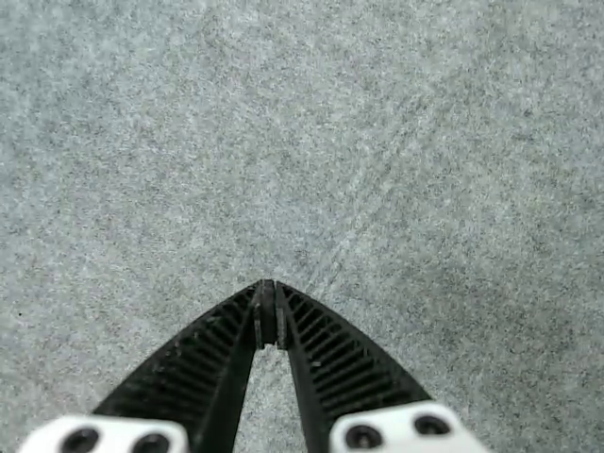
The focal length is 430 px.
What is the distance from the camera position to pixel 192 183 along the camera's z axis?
0.789 ft

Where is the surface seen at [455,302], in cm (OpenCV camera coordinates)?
(8.7, 4.2, 22.8)

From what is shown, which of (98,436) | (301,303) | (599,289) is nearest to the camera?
(98,436)

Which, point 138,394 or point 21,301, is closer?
point 138,394

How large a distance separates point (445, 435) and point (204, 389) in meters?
0.046

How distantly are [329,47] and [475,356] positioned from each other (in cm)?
18.3

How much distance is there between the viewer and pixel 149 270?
24.0 cm

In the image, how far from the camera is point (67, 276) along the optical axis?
24.3 cm

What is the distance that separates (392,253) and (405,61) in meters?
0.104

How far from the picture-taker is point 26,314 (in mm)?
243

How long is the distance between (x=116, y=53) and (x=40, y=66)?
4.6cm

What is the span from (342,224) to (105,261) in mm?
134

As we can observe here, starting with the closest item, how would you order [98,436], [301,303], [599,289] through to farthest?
[98,436], [301,303], [599,289]

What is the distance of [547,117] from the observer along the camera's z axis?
0.753ft

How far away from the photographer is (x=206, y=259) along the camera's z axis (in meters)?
0.238

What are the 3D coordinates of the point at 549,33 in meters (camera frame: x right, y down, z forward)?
(0.139, -0.102, 0.231)

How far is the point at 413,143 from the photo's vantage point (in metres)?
0.233

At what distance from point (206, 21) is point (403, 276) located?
0.179 meters

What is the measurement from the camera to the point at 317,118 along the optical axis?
237 mm

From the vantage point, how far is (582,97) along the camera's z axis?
0.229m

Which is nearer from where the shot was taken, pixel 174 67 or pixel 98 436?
pixel 98 436

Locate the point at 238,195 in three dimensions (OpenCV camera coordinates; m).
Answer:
(-0.029, -0.015, 0.238)
